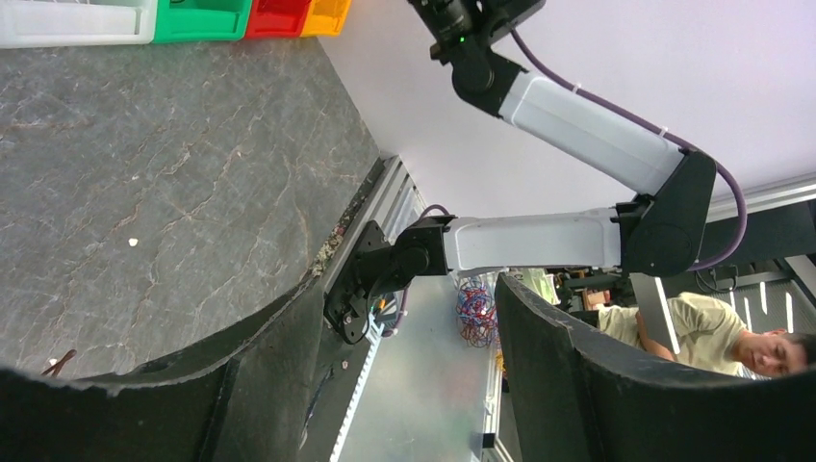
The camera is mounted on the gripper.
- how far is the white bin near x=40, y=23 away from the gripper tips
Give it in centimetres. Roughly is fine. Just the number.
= 31
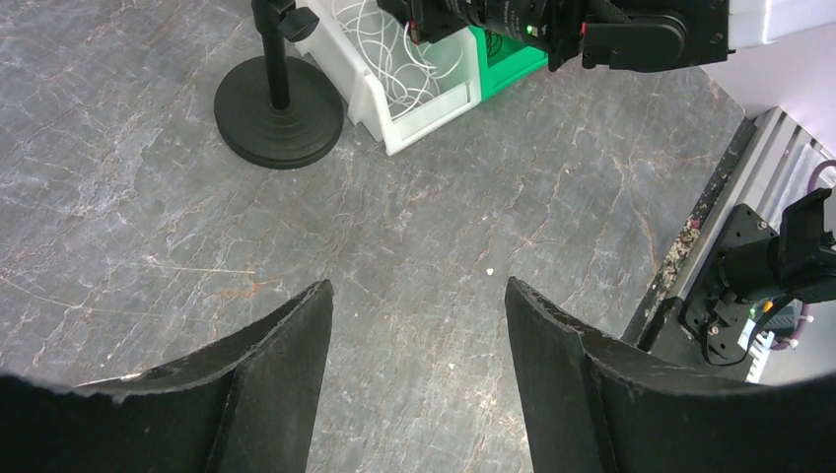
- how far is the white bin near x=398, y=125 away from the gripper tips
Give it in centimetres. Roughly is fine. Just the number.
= 27
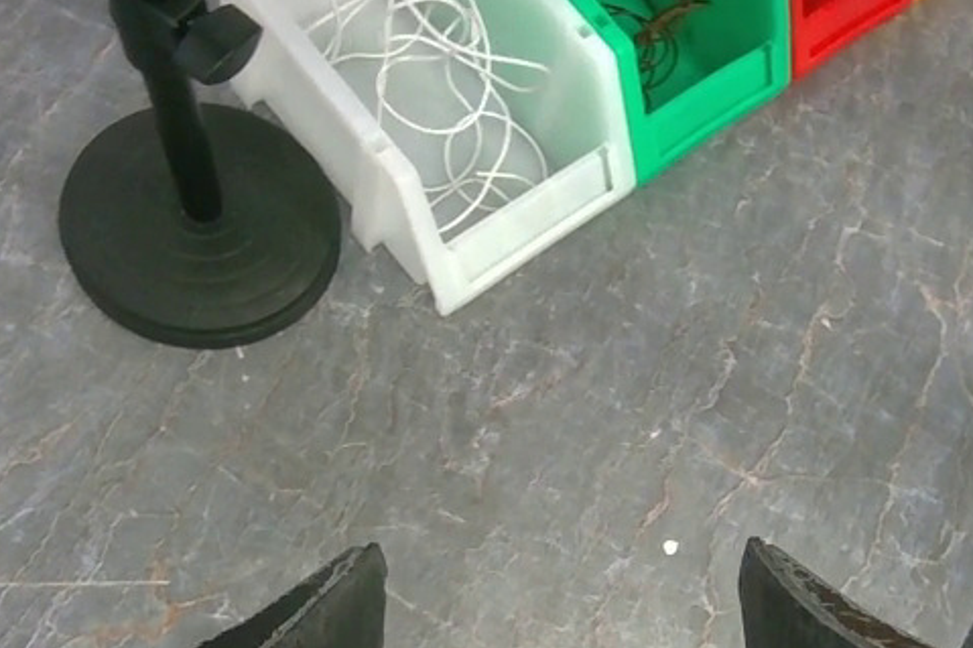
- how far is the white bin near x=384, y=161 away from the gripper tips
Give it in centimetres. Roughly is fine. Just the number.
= 24
